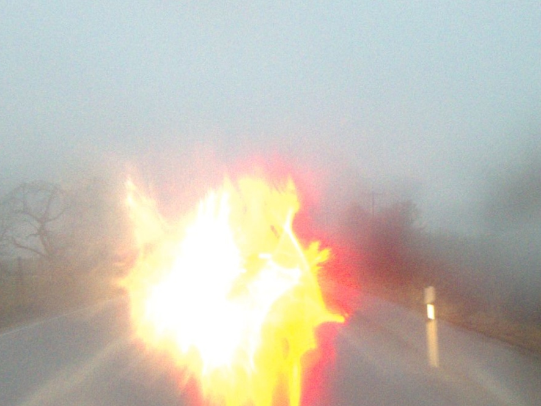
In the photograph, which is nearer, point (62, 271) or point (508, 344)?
point (508, 344)

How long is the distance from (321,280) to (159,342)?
15.1ft

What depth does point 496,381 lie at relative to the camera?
484 inches

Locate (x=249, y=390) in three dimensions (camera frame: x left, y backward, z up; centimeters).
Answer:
(44, -2002, -365)

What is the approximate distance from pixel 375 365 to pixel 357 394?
3.15 metres

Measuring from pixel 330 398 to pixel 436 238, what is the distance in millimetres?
34394

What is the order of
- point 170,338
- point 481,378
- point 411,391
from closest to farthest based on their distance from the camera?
point 411,391 < point 481,378 < point 170,338

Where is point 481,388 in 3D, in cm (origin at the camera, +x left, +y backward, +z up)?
(-265, -1227, -222)

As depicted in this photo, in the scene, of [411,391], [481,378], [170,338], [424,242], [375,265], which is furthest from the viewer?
[375,265]

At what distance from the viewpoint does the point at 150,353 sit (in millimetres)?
15133

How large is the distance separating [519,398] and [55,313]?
19559mm

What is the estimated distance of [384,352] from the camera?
15961 mm

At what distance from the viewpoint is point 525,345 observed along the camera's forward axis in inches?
750

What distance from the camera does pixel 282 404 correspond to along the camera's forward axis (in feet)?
65.9

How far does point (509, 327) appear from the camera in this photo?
73.6 feet

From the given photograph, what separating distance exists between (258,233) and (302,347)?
244 cm

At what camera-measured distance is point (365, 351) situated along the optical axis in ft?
49.9

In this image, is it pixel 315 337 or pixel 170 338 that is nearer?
pixel 170 338

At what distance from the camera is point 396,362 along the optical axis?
14.2 meters

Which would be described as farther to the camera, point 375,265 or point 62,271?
point 375,265

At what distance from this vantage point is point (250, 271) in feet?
66.4

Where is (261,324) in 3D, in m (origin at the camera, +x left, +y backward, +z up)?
(0.17, -20.25, -2.39)

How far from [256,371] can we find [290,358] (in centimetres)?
74
